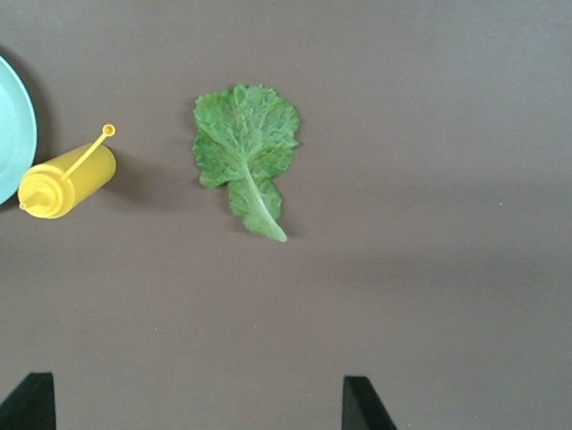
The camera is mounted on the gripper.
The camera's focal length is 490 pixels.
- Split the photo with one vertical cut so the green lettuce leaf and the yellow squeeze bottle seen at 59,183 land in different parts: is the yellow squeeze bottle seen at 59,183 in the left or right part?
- left
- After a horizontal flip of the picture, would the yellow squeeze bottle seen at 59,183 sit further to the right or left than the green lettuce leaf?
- right
